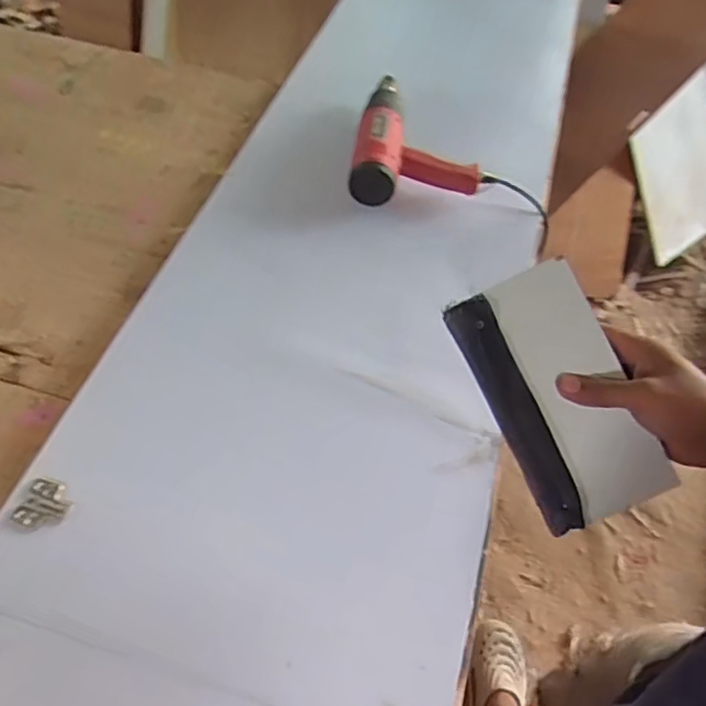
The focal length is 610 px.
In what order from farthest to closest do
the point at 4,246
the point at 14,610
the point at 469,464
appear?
the point at 4,246
the point at 469,464
the point at 14,610

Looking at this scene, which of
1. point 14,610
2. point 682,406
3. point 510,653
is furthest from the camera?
point 510,653

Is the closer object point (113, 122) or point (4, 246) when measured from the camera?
point (4, 246)

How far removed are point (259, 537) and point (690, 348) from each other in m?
1.806

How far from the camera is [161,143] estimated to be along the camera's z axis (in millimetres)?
1047

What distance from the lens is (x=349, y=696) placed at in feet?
1.772

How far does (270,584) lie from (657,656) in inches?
16.93

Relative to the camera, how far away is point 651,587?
1524mm

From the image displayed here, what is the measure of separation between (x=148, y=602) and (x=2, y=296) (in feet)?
1.529

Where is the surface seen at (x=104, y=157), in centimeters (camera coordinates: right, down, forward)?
(-41.7, -32.9, 103.4)

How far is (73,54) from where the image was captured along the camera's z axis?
1.185m

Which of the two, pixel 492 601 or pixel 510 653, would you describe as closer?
pixel 510 653

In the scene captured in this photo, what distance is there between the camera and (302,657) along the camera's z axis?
22.19 inches

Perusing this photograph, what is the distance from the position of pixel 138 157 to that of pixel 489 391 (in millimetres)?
782

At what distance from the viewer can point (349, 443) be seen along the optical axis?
0.679 metres

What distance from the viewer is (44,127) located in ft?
3.447

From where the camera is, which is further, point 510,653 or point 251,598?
point 510,653

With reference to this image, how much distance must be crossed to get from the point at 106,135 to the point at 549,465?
3.041ft

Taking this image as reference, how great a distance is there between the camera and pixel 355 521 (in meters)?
0.642

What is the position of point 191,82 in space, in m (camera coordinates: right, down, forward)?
(-0.314, -0.525, 1.196)

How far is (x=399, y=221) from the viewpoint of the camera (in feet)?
3.015

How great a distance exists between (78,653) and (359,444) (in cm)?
32.7

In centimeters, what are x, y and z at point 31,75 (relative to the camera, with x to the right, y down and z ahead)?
(-61.1, -52.7, 116.7)
